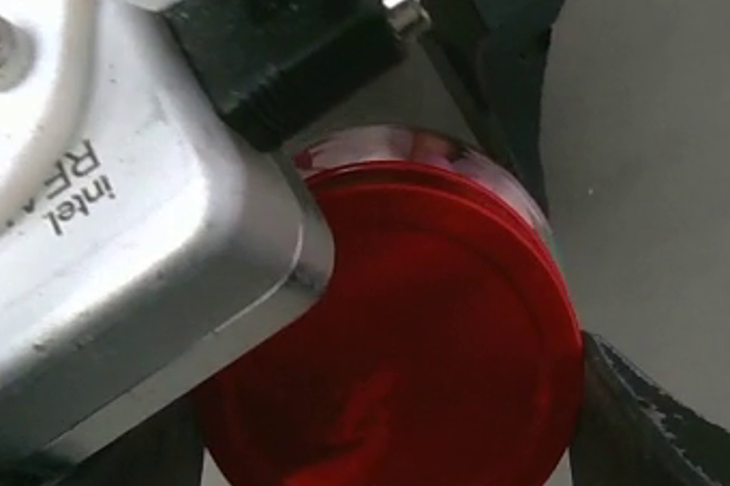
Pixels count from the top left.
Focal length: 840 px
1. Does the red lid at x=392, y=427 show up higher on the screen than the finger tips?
no
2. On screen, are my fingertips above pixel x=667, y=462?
yes
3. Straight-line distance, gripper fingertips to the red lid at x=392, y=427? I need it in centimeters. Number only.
2.1
